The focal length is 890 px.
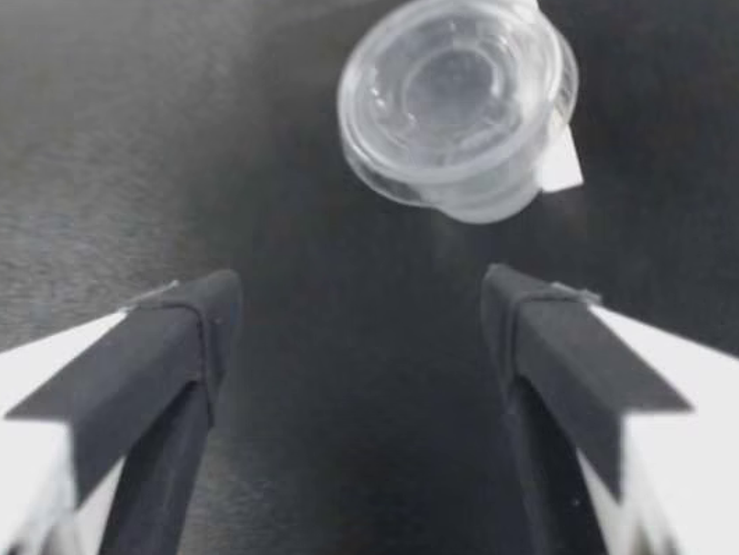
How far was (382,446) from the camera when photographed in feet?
0.576

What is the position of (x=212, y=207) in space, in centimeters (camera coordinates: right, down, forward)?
(-3.8, -1.7, 21.6)

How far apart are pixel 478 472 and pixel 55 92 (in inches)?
6.59

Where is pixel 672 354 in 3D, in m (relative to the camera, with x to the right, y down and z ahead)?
(0.028, 0.007, 0.083)

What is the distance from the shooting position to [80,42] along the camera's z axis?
260 mm

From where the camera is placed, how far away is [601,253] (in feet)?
0.584

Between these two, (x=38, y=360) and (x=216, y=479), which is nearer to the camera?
(x=38, y=360)

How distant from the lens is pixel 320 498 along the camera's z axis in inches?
6.91

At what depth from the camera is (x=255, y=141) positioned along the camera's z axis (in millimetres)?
220

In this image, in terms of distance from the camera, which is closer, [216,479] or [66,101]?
[216,479]

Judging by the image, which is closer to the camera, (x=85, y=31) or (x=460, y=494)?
(x=460, y=494)

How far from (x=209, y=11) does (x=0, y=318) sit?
0.331 ft

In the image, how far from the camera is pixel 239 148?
0.725ft

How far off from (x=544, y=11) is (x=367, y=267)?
7.3 cm

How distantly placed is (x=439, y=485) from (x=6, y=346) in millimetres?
118

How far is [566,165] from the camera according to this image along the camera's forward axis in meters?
0.189

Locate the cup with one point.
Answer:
[460,92]

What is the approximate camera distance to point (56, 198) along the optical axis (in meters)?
0.235
